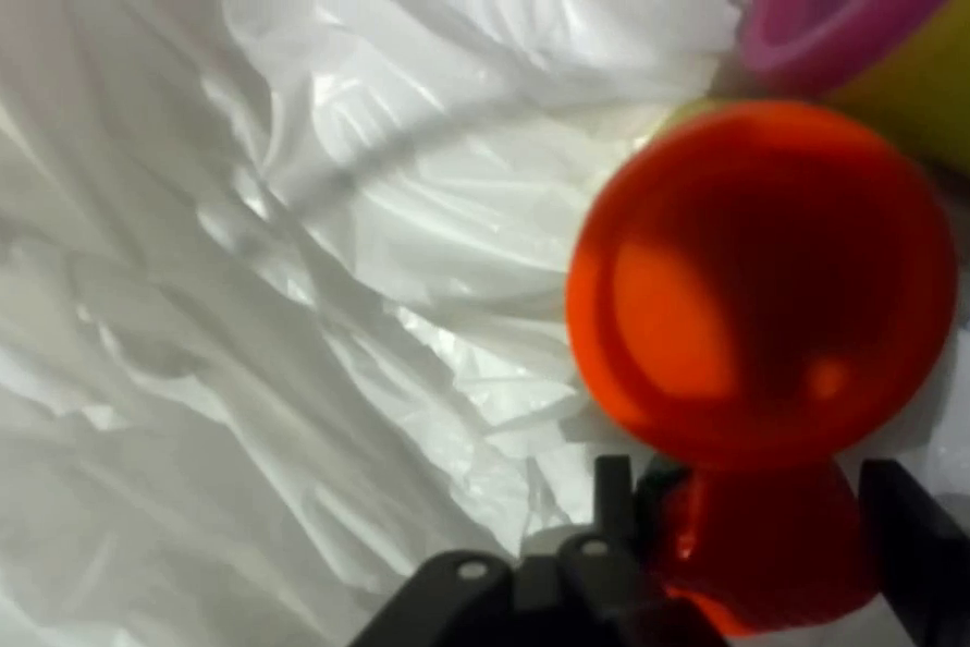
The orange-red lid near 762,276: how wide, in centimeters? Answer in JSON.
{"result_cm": 5.0}
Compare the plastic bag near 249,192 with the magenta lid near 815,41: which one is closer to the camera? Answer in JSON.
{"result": "magenta lid"}
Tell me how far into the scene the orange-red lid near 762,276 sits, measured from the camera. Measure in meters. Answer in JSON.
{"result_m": 0.106}
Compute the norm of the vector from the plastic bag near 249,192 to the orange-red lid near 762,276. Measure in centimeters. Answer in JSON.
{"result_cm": 9.6}
